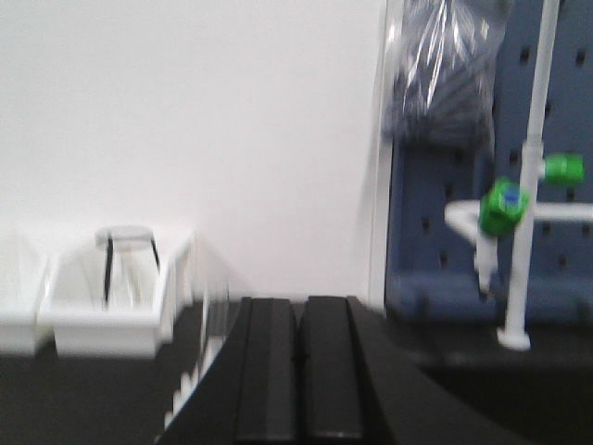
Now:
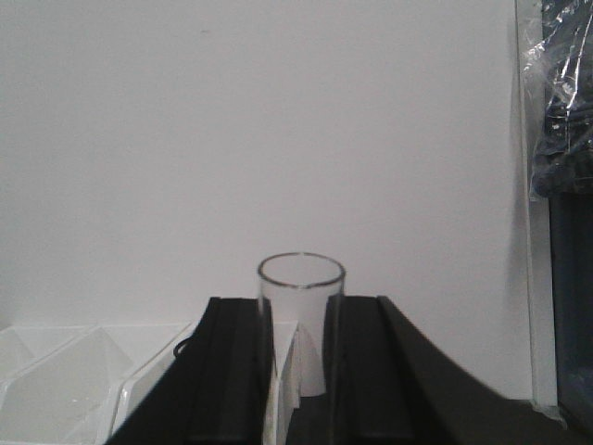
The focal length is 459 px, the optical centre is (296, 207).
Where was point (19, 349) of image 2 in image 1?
out of view
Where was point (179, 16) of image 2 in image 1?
out of view
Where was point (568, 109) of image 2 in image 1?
[409, 80]
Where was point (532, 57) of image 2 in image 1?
[392, 40]
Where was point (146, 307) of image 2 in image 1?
[60, 210]
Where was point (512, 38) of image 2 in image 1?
[382, 23]
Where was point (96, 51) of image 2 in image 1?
out of view
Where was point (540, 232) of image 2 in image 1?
[385, 171]
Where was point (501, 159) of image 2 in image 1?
[365, 115]
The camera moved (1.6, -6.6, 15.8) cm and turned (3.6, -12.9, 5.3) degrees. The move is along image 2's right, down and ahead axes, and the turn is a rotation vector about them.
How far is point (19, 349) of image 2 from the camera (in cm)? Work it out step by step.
Same point in image 1: out of view, so can't triangulate
Depth ~ 73.4 cm
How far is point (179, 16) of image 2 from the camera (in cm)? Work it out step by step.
Same point in image 1: out of view, so can't triangulate
Depth ~ 64.6 cm
